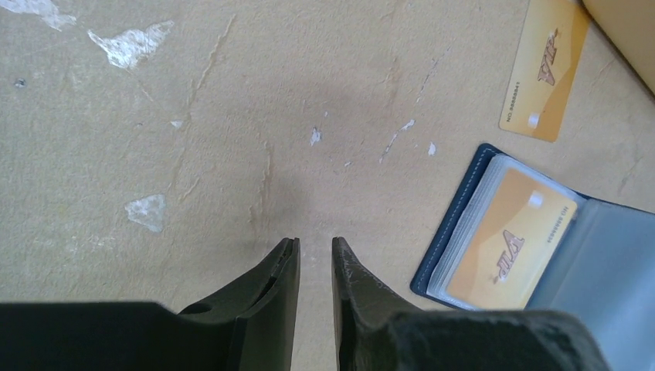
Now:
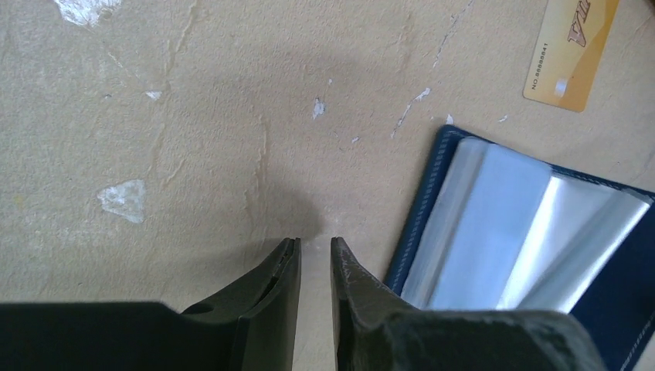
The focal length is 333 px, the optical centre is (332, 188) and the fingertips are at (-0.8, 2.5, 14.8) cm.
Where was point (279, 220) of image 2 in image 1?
[280, 233]
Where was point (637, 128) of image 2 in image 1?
[609, 157]
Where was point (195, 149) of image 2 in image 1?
[209, 169]
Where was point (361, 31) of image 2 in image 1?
[354, 72]
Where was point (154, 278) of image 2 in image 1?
[168, 281]
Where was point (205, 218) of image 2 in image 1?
[214, 229]
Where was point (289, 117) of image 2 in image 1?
[290, 144]
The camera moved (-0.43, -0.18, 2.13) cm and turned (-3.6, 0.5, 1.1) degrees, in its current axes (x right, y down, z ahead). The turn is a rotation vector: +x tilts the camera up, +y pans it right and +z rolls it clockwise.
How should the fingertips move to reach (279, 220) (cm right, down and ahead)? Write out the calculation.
Same point in image 1: (280, 233)
Lens distortion: small
With the camera's turn undone = (280, 233) rotated by (3.6, -0.5, -1.1) degrees = (278, 213)
Disparity in y = 213 - 220 = -7 px, too small to triangulate
Depth by eye ≈ 15.2 cm
Right of the camera = (x - centre x) · depth / focal length = (279 - 332) · 15.2 / 333 = -2.4 cm
Down from the camera = (y - centre y) · depth / focal length = (220 - 188) · 15.2 / 333 = 1.5 cm
Offset = (right, down, depth) - fingertips = (-2.4, 1.5, 15.2) - (-0.8, 2.5, 14.8) = (-1.6, -1.0, 0.4) cm
Is that point where the fingertips would close? maybe
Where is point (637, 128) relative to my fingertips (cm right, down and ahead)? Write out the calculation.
Same point in image 1: (609, 157)
Lens distortion: small
With the camera's turn undone = (609, 157) rotated by (3.6, -0.5, -1.1) degrees = (606, 131)
Disparity in x = 606 - 637 = -31 px
Pixels from centre = 606 - 332 = 274 px
Depth = (focal length · move right - pixels from centre · move ahead) / disparity = (333 · (-0.43) - 274 · 2.13) / (-31) = (-143.19 - 583.62) / (-31) = -726.81 / (-31) = 23.4 cm
Right of the camera ≈ 21.7 cm
Down from the camera ≈ -4.3 cm
Offset = (right, down, depth) - fingertips = (21.7, -4.3, 23.4) - (-0.8, 2.5, 14.8) = (22.5, -6.8, 8.6) cm
Is that point where the fingertips would close? no
